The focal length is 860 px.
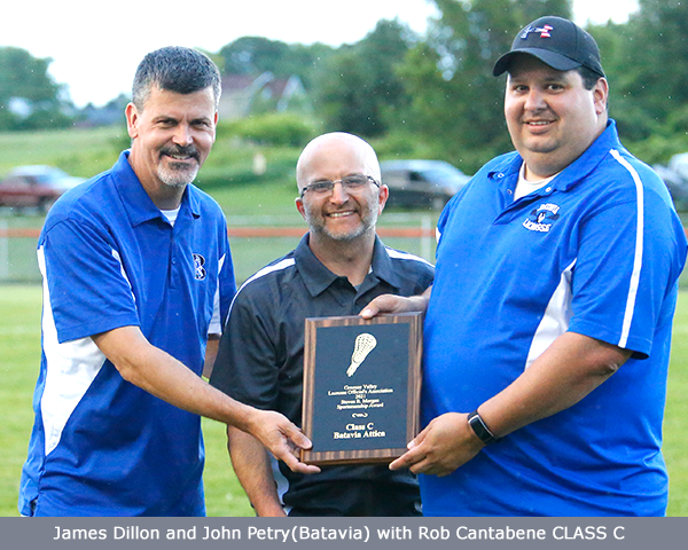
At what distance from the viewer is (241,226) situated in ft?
82.8

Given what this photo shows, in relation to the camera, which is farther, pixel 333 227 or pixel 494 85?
pixel 494 85

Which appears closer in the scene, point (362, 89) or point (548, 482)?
point (548, 482)

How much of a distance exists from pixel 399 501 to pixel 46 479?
1.26 m

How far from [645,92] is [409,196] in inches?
443

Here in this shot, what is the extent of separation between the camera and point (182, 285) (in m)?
3.18

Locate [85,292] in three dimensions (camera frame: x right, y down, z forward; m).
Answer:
(-0.89, 0.06, 2.94)

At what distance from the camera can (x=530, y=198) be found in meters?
2.69

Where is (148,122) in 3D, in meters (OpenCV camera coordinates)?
(-0.71, -0.55, 3.10)

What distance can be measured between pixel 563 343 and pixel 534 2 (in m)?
33.1

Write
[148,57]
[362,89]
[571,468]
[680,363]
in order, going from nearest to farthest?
1. [571,468]
2. [148,57]
3. [680,363]
4. [362,89]

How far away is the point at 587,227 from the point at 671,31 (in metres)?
35.6

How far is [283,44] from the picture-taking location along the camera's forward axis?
210 ft

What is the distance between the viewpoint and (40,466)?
10.1ft

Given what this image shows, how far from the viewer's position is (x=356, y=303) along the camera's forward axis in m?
3.07

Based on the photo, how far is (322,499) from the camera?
297 cm

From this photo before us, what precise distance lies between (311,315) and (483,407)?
0.72 meters

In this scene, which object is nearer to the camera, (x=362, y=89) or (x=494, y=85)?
(x=494, y=85)

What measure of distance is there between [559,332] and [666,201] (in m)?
0.49

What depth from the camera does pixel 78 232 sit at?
2947 millimetres

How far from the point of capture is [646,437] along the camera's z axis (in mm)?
2602

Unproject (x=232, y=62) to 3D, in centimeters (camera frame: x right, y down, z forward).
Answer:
(-840, -1598, 6438)

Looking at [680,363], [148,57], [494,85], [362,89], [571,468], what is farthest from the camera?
[362,89]
